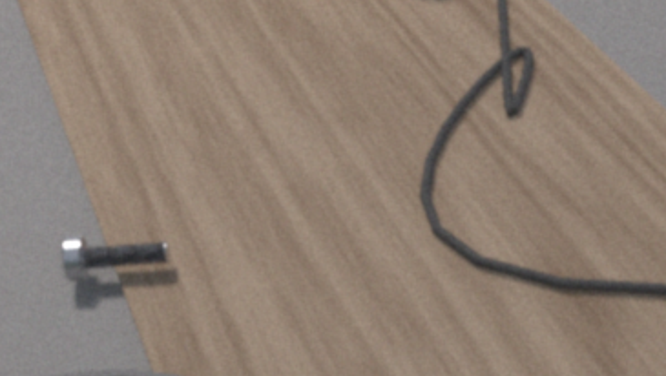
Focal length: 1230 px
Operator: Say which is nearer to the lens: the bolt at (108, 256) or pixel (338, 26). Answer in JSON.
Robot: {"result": "bolt at (108, 256)"}
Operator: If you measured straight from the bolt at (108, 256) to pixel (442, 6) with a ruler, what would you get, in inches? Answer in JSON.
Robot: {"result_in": 9}
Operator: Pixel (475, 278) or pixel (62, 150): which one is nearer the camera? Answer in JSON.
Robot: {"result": "pixel (475, 278)"}
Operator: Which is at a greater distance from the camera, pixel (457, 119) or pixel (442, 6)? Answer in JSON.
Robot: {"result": "pixel (442, 6)"}
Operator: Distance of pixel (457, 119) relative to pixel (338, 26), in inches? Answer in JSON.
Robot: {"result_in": 4}
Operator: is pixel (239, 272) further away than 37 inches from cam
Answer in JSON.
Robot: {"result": false}
